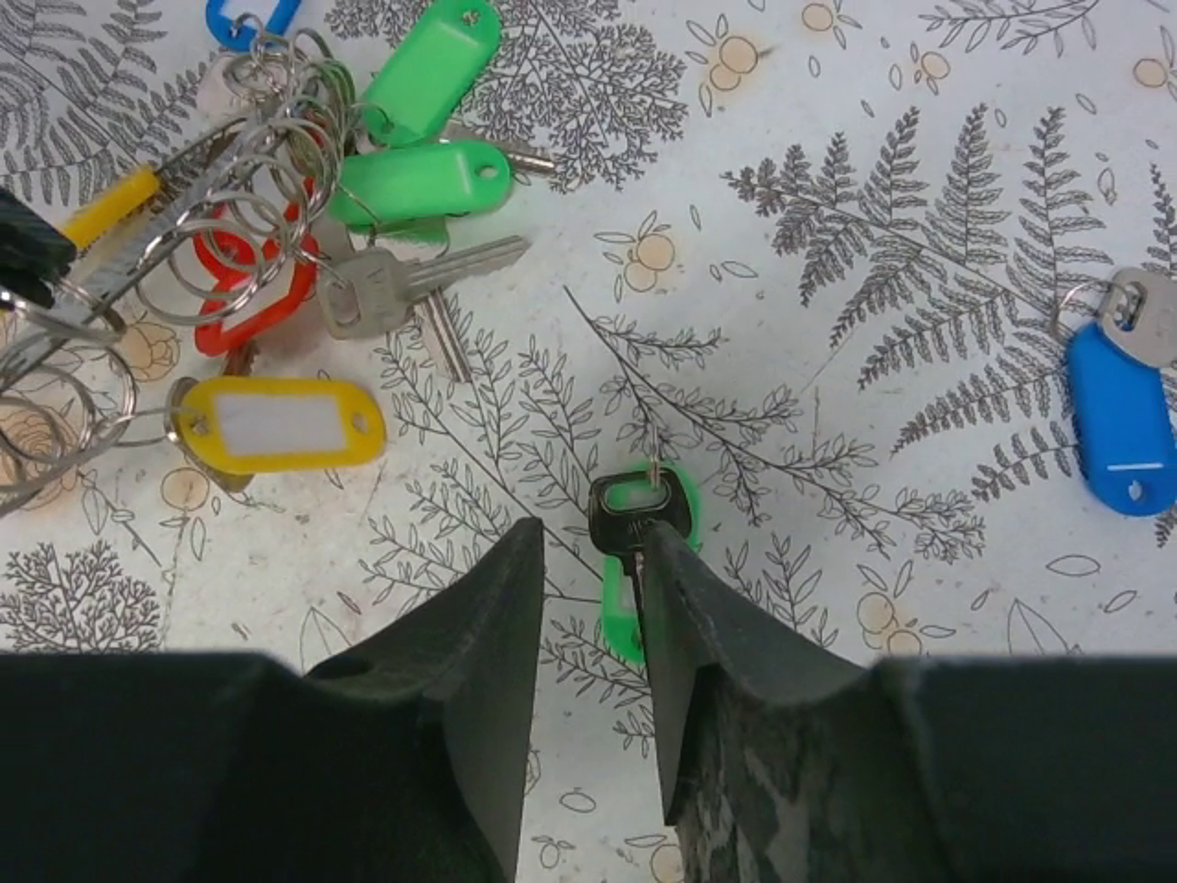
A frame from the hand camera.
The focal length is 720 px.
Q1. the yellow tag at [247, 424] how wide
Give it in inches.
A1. 0.8 inches

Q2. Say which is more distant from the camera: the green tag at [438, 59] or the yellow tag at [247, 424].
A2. the green tag

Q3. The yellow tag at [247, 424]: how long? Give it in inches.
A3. 1.9 inches

